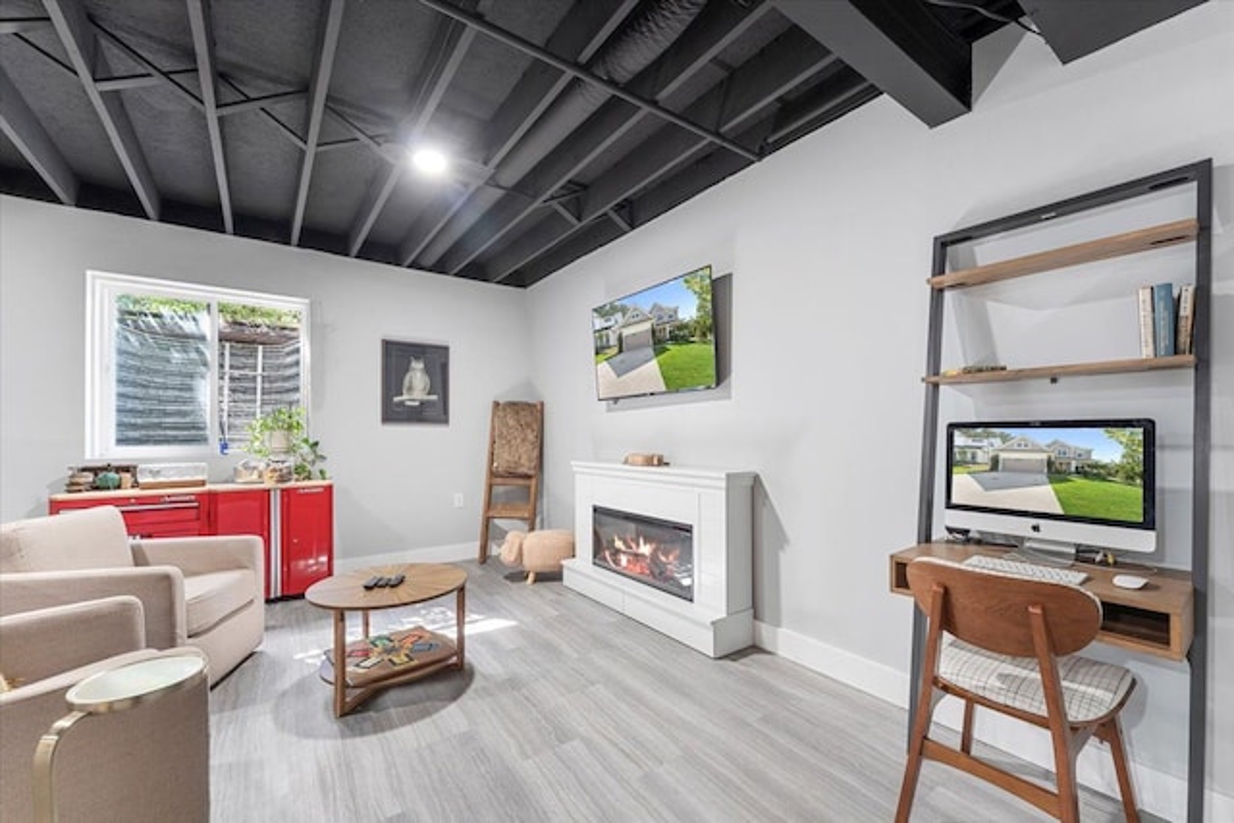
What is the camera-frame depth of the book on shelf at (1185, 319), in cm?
159.2
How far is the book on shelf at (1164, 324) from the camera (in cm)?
161.4
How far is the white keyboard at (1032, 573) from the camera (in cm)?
169.3
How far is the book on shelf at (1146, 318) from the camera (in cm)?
165.6
